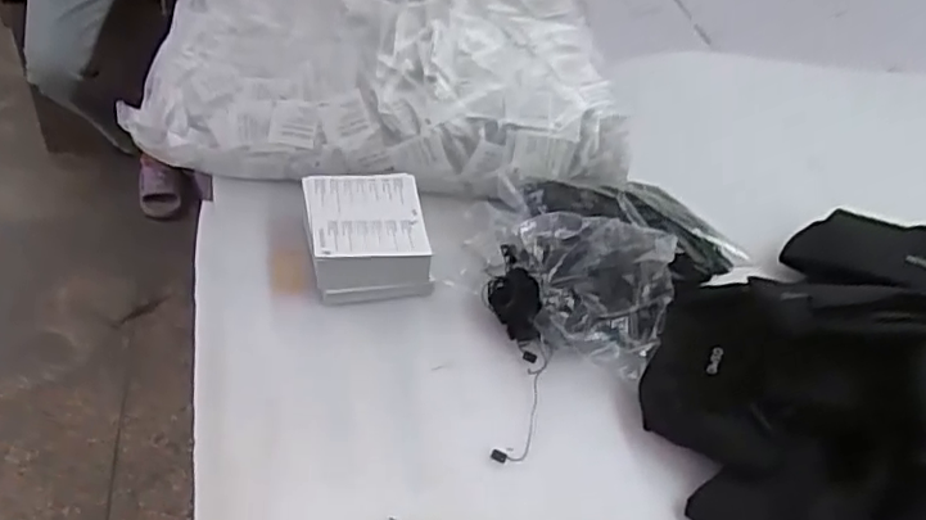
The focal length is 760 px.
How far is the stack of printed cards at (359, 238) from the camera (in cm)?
62.6
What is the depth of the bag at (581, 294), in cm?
57.0
